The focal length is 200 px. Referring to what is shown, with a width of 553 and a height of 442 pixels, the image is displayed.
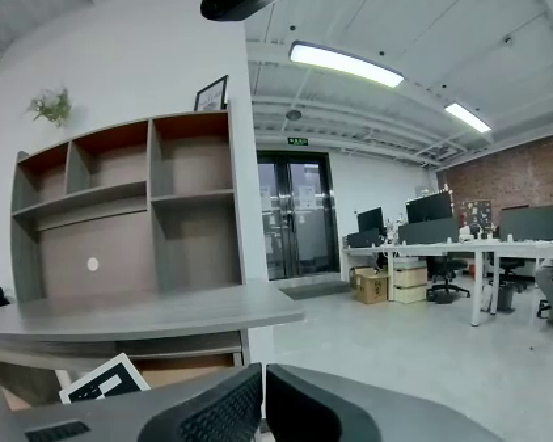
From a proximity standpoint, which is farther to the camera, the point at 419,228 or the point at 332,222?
the point at 332,222

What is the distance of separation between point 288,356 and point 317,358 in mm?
248

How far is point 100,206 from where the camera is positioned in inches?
23.48

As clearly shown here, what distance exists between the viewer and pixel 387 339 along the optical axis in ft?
4.80

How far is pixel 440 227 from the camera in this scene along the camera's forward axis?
1.79 meters

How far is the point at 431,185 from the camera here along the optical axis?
15.081 feet

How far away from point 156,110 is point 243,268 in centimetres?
73.7

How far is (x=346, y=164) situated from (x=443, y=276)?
2.74m

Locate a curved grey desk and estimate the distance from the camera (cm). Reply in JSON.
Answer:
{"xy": [129, 312], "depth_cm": 27.8}

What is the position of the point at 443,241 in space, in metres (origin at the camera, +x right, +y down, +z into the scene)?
(1.756, 0.136, 1.760)

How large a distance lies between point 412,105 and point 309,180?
220.9 centimetres

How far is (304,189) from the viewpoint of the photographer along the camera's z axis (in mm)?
3894

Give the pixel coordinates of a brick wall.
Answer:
[520,177]

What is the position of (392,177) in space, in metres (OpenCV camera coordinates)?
(2.629, -1.065, 4.297)

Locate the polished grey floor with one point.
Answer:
(471, 360)

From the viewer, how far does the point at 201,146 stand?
0.73 metres

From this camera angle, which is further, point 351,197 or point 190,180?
point 351,197

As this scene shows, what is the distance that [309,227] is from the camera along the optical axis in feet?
12.50

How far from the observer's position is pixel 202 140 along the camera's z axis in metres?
0.74

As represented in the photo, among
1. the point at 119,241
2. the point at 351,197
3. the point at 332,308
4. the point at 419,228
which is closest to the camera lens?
the point at 119,241
